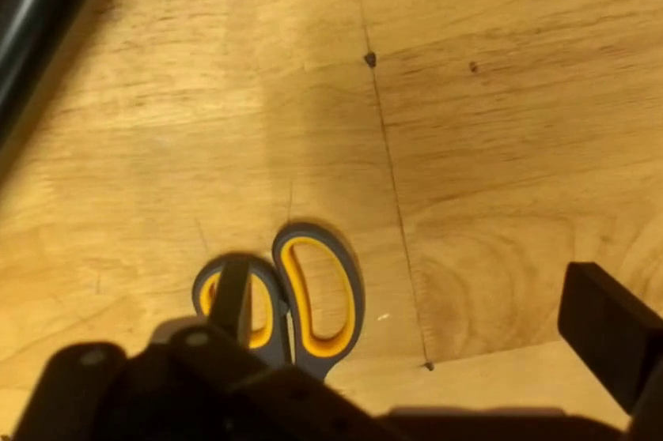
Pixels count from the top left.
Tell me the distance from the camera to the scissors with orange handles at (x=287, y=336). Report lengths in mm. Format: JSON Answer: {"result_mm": 280}
